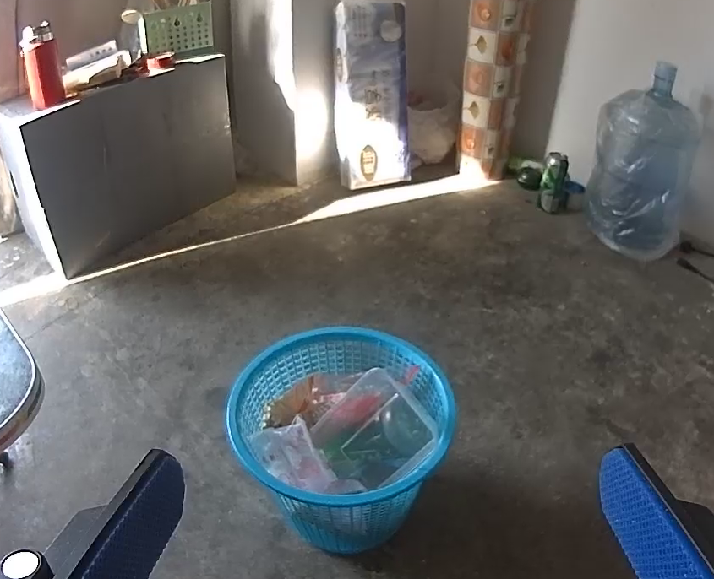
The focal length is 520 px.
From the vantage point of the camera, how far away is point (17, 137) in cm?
90.7

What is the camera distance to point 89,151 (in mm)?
1028

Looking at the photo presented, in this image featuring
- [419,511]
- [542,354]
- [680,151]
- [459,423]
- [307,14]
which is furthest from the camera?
[307,14]

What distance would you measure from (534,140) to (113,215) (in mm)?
1232

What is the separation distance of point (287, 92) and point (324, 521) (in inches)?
43.85

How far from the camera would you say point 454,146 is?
60.95 inches

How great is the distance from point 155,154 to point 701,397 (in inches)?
51.54

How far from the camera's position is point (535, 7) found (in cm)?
124.0

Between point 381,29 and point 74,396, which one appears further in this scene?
point 381,29

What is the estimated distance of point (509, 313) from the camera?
1008mm

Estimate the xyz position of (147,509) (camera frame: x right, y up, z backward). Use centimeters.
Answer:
(-4.1, -4.2, -8.8)

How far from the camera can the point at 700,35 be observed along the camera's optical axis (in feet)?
3.346

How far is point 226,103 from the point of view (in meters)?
1.267

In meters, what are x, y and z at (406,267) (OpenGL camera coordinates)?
(0.107, 0.048, -1.136)

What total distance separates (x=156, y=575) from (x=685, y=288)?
4.108ft

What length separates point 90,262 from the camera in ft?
3.766

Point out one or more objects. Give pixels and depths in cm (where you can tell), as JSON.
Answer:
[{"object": "concrete floor", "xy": [549, 349], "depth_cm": 92.2}, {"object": "grey cabinet", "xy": [127, 155], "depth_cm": 110.9}, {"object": "empty water jug", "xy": [642, 164]}, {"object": "red flask", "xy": [42, 67], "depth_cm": 88.4}, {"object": "blue mesh trash basket", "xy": [342, 442]}]

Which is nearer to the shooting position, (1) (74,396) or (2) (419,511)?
(2) (419,511)
